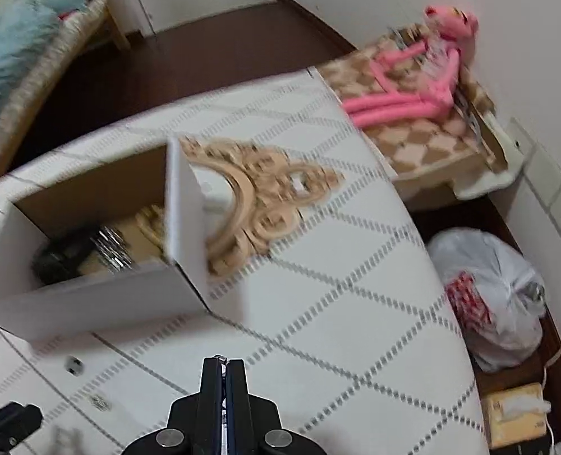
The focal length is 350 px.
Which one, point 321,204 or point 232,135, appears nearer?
point 321,204

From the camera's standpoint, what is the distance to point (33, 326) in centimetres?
21.4

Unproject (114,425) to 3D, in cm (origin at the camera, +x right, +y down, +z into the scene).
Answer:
(-11.1, 13.4, 18.9)

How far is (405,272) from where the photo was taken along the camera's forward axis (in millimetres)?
239

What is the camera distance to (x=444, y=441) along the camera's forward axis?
0.538 feet

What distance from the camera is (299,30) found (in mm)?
1641

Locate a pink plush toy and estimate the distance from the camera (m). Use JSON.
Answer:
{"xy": [421, 73], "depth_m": 0.679}

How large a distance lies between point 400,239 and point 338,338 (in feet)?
0.305

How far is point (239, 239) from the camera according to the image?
274 millimetres

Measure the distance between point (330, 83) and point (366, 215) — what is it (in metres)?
0.633

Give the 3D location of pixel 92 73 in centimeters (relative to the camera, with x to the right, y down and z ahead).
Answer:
(-110.9, -102.5, 179.2)

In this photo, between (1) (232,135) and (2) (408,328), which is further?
(1) (232,135)

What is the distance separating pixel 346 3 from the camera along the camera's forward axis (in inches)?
45.13

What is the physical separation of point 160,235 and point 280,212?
102 millimetres

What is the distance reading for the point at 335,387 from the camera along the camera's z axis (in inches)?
7.70

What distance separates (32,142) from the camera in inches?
54.74

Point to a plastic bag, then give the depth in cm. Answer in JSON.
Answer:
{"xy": [493, 292], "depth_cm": 48.6}

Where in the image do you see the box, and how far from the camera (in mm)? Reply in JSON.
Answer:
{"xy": [90, 292], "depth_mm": 190}

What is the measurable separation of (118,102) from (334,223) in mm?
1512

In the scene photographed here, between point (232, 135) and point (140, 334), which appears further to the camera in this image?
point (232, 135)
